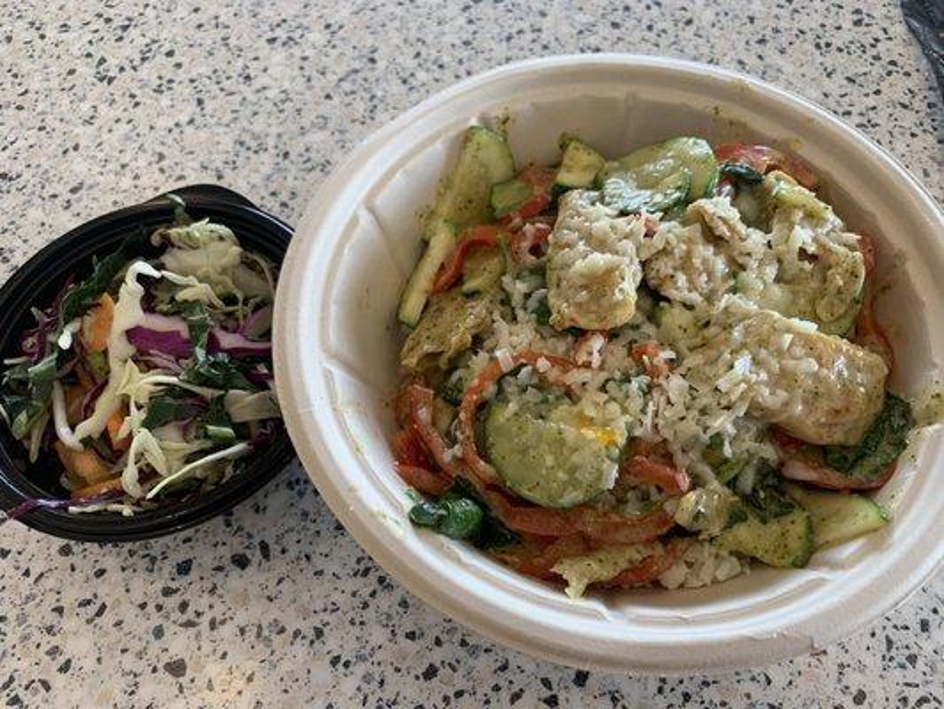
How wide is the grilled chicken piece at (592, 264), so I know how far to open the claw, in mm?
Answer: 27
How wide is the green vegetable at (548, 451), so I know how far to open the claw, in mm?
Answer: 40
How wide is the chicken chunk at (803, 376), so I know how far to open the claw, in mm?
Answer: 30
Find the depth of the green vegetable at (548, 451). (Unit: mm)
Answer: 380
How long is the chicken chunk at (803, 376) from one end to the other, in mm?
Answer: 51
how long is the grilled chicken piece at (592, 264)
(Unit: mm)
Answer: 40
